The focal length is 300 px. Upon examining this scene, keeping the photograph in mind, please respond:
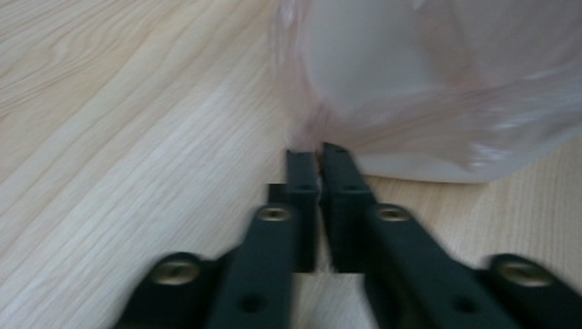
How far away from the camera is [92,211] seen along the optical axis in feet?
0.355

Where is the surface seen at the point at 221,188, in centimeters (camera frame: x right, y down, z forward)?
(-2.8, 1.0, 12.0)

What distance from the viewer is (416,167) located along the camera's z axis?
0.438 feet

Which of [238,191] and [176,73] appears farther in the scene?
[176,73]

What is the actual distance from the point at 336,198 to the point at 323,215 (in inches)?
0.46

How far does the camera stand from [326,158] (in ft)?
0.323

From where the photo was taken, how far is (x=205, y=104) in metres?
0.142

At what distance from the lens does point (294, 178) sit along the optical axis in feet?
0.288

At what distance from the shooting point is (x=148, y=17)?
0.570 ft

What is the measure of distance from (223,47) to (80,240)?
0.118m

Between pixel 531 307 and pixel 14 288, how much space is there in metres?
0.135

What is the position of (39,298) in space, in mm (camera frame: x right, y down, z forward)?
(-78, 41, 92)

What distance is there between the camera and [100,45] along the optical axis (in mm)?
156

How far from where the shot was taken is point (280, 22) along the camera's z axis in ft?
0.589

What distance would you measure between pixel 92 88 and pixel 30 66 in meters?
0.034

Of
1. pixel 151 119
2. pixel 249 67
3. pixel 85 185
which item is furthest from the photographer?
pixel 249 67
